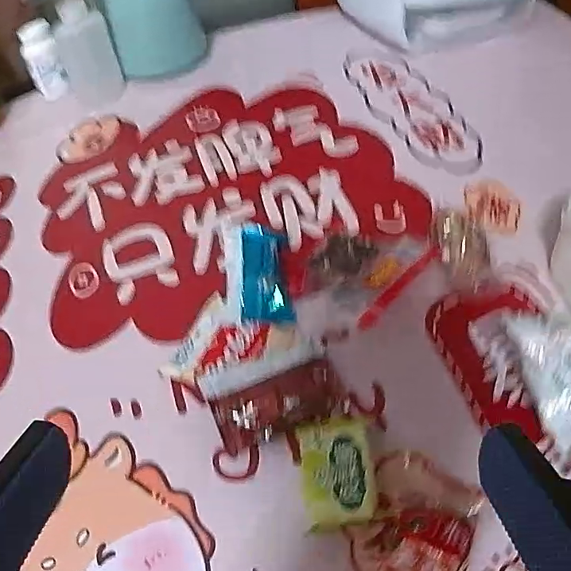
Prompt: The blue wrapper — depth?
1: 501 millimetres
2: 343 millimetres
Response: 2: 343 millimetres

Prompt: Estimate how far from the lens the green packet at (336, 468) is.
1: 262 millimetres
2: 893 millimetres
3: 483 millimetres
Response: 1: 262 millimetres

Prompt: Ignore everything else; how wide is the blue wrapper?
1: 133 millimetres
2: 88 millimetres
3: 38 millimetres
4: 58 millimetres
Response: 3: 38 millimetres

